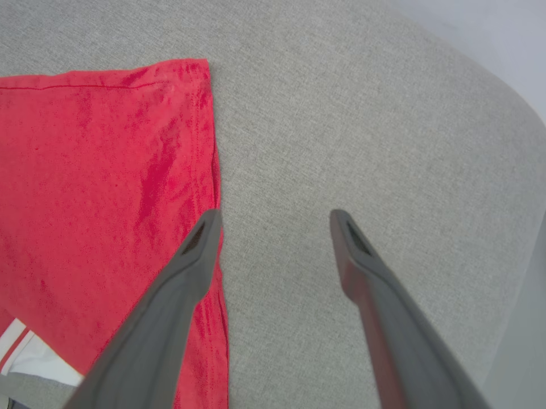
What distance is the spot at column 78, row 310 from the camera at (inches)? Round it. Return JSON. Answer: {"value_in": 8}
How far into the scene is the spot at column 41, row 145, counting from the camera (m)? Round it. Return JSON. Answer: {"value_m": 0.21}
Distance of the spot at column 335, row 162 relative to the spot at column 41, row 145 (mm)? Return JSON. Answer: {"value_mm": 241}
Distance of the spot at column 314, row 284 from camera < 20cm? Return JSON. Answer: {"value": false}
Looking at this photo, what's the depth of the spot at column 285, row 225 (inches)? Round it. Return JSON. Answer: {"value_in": 9}
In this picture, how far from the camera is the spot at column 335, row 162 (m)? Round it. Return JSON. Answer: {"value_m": 0.25}
